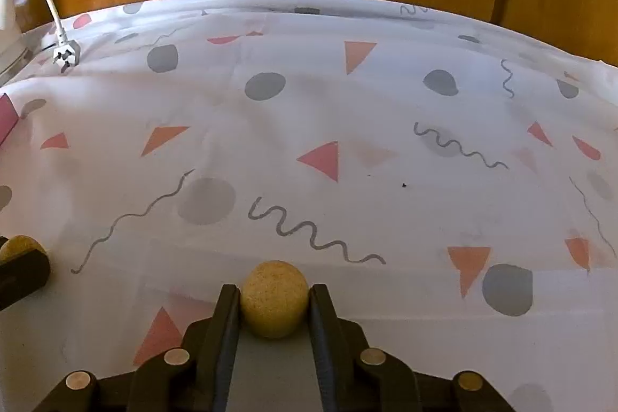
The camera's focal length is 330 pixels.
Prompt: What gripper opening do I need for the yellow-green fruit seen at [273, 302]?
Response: Approximately 2.4 cm

